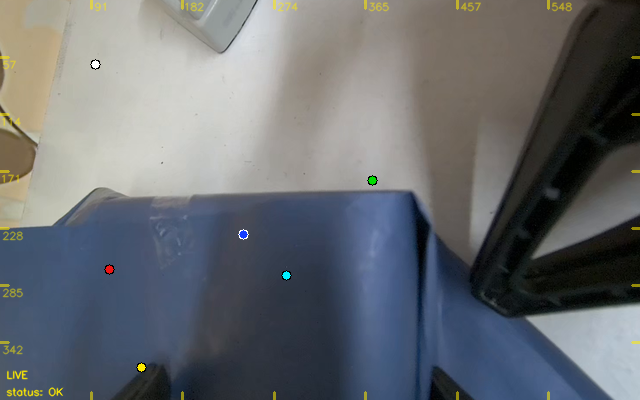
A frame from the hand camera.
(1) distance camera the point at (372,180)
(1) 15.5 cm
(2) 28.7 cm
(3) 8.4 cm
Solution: (1)
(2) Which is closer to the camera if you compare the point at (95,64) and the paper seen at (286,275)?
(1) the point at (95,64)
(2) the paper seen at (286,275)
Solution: (2)
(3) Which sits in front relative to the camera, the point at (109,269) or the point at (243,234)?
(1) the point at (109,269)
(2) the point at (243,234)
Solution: (2)
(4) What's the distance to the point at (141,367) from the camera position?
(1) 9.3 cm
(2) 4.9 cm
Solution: (1)
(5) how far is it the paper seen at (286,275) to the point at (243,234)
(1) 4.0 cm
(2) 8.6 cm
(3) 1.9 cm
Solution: (3)
